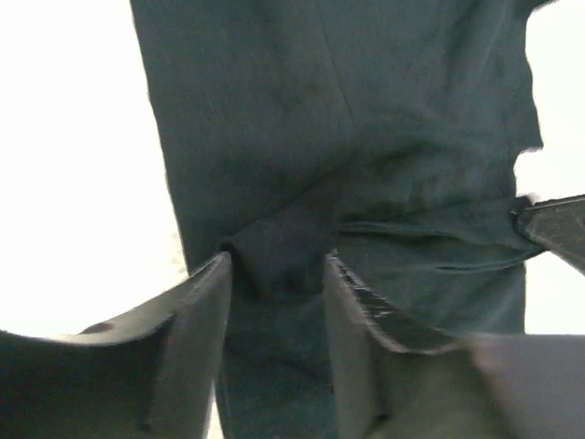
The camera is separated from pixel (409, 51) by 22 cm.
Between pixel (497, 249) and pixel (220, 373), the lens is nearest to pixel (220, 373).
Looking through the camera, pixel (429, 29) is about 23 cm away.
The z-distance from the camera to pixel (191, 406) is 9 cm.
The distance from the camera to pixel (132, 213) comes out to 18 cm.
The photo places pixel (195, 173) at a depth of 18 cm.
